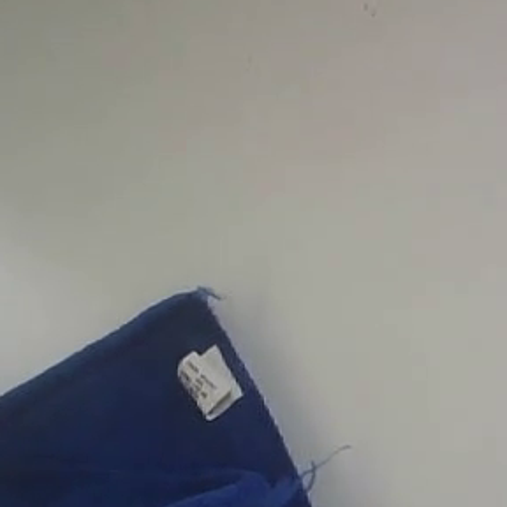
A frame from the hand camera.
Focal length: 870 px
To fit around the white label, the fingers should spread 0.7 inches.
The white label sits 13.2 inches from the camera.
